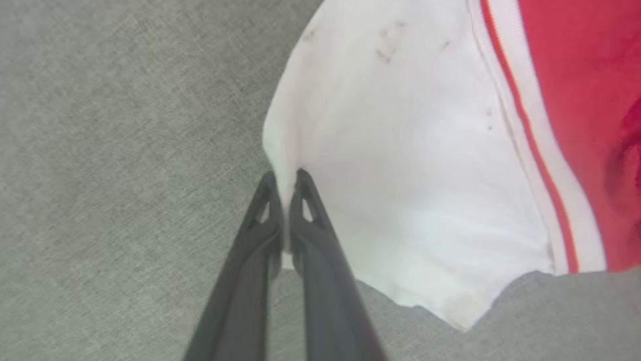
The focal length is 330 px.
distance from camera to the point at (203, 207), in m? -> 0.133 m, roughly.
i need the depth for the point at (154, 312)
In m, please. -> About 0.146 m.
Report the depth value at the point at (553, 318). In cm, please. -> It's 15.9 cm away.
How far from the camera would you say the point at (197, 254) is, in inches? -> I'd estimate 5.5 in.
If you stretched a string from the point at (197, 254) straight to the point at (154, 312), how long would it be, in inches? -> approx 1.5 in
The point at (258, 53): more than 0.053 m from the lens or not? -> Yes.
